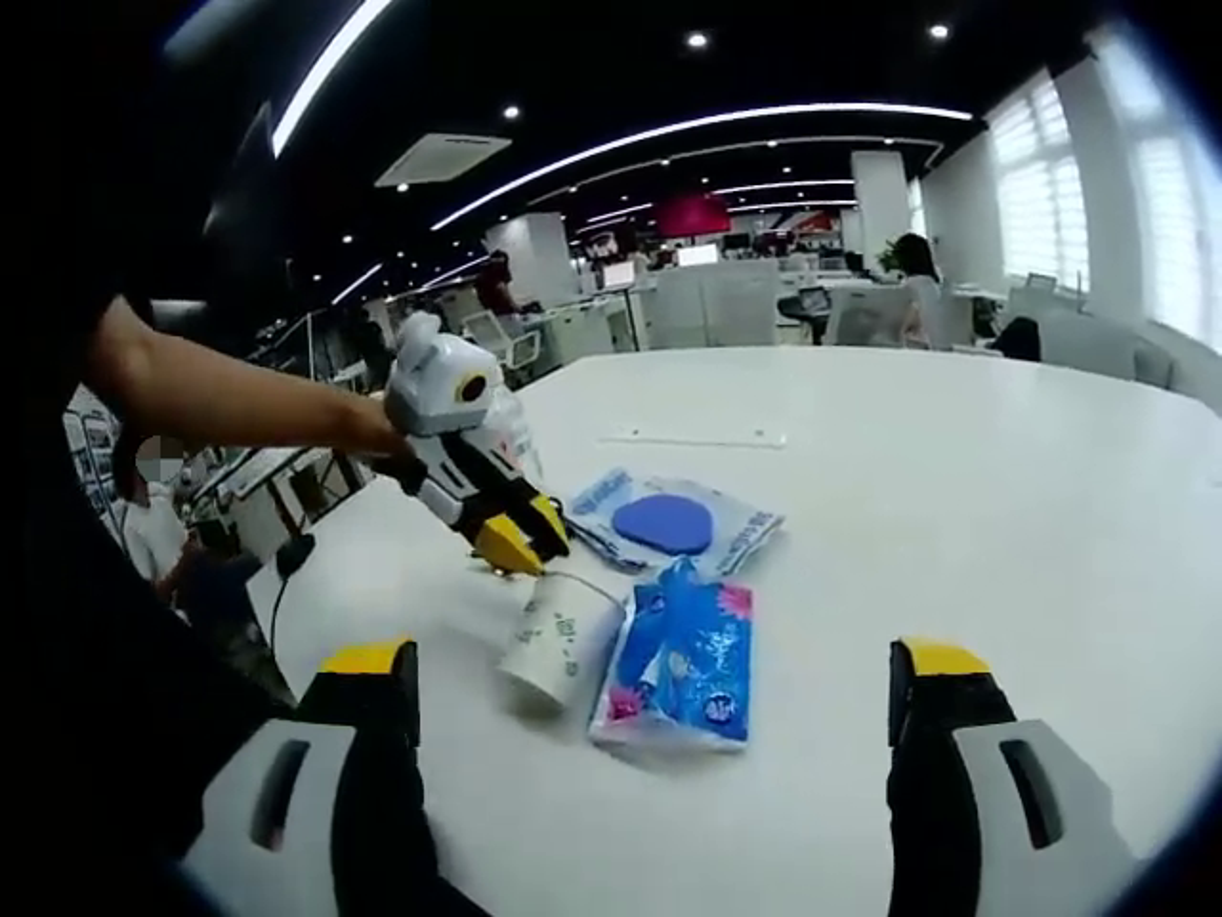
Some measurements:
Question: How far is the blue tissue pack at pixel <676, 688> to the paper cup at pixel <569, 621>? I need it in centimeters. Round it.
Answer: 8 cm

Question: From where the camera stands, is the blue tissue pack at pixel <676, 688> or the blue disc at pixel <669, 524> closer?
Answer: the blue tissue pack

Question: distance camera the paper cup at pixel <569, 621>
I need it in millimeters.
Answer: 253 mm

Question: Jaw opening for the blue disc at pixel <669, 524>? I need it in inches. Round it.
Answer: 4 in

